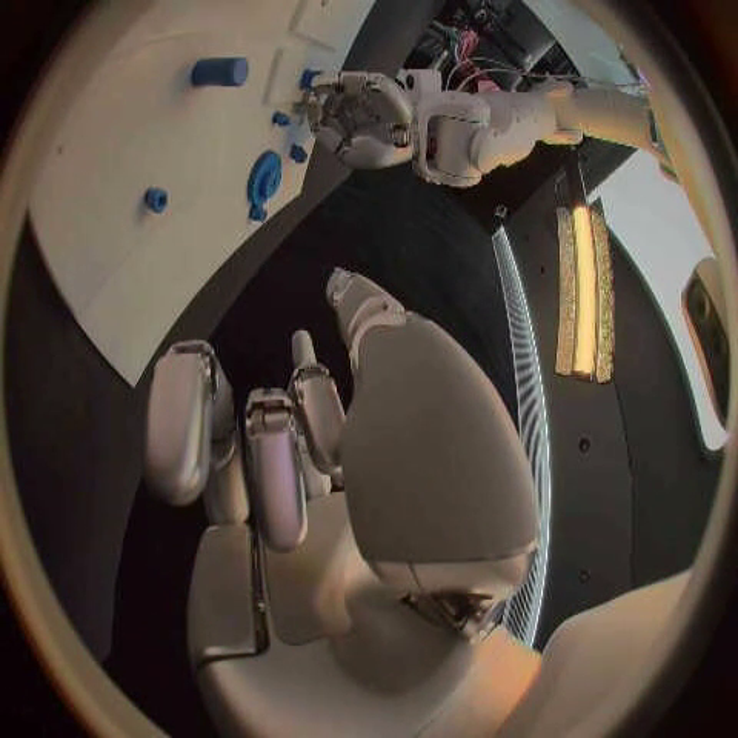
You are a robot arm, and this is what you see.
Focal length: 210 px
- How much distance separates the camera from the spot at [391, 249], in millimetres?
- around 1196 millimetres
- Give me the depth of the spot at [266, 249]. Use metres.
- around 0.375 metres
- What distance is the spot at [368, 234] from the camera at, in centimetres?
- around 113.5 centimetres
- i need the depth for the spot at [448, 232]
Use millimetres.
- around 1742 millimetres
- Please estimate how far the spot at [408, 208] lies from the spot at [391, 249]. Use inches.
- around 23.4 inches
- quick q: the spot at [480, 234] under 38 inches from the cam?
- no
